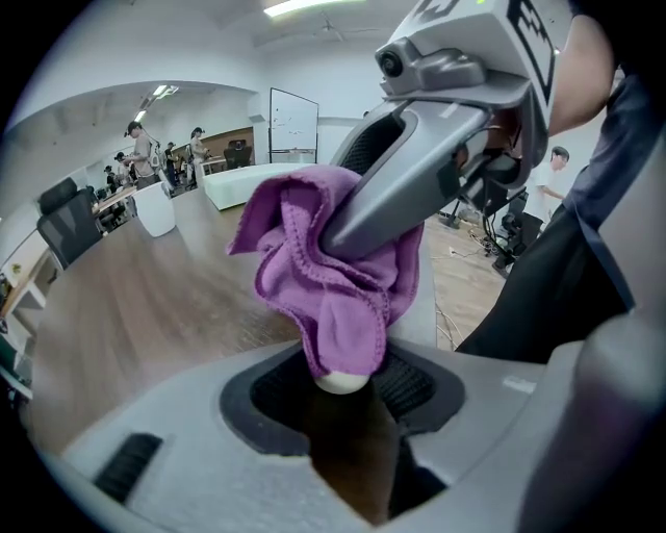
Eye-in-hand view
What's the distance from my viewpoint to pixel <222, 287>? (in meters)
About 0.144 m from the camera.
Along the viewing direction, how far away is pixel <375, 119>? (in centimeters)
Close to 10.2 cm.
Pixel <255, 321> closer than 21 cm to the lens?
yes
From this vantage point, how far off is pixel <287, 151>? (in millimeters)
That's 2188 mm.
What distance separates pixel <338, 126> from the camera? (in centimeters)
The camera is 243.6 cm from pixel <338, 126>.
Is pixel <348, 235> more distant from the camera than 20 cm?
no
